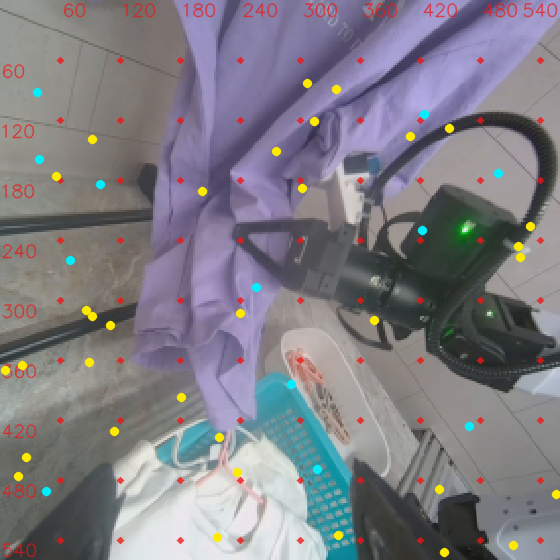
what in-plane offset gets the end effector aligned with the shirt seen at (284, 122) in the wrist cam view 4.2 cm to the right and 9.0 cm up, roughly.
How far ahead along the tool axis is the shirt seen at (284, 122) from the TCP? Around 23.0 cm to go.
